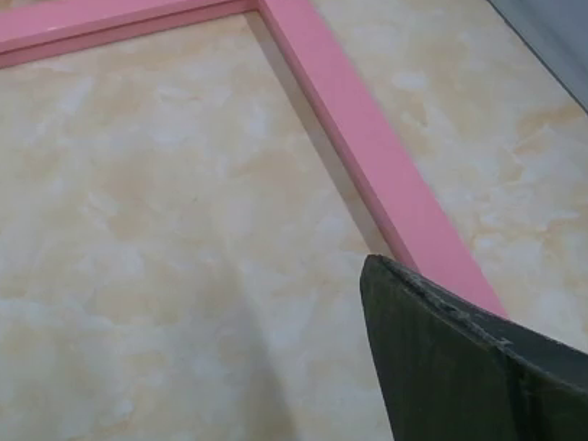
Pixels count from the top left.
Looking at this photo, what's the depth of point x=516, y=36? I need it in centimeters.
Around 32.6 cm
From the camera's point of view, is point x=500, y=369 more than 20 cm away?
No
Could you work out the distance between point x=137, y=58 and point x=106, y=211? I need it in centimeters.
Around 8.6 cm
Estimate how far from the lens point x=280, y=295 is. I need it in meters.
Around 0.236 m
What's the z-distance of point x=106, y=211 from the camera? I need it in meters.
Around 0.244 m
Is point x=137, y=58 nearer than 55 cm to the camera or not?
Yes
